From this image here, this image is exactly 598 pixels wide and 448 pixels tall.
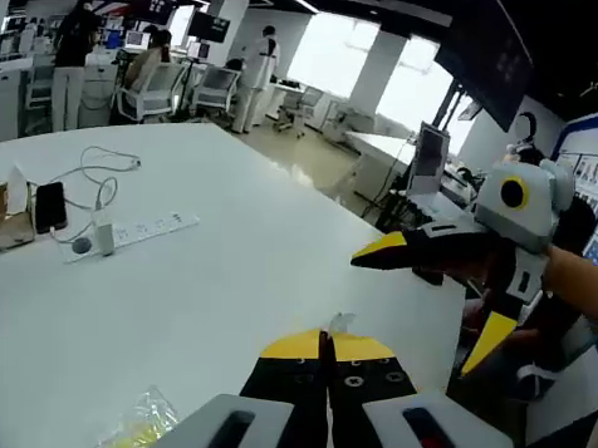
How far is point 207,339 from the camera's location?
0.331m

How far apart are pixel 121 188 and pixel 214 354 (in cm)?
43.8

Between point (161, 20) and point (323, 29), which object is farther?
point (323, 29)

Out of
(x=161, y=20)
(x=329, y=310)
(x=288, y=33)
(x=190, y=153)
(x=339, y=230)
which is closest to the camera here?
(x=329, y=310)

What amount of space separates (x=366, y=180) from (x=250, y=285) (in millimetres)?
2887

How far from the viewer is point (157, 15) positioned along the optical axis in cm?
210.7

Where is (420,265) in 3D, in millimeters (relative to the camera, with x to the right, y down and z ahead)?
(102, 37, 208)

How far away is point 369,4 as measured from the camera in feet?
10.438

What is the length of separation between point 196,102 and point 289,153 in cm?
147.4

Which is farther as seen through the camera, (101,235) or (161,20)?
(161,20)

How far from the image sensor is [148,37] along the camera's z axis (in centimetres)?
228.1

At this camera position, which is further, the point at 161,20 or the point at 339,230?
the point at 161,20

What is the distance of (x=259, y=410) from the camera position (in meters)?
0.054

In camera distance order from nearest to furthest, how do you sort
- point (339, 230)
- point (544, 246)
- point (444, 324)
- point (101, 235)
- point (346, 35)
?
1. point (544, 246)
2. point (101, 235)
3. point (444, 324)
4. point (339, 230)
5. point (346, 35)

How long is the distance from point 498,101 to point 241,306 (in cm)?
102.8

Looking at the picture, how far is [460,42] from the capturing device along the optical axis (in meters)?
0.498

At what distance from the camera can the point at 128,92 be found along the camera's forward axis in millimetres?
1856

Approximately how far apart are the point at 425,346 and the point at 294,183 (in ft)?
2.038

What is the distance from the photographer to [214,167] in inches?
30.09

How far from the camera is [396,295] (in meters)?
0.545

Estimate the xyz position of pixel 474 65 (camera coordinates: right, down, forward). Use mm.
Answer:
(516, -472, 562)

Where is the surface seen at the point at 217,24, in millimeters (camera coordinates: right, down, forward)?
(-1181, -2631, 2714)

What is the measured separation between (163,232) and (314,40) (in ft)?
19.084
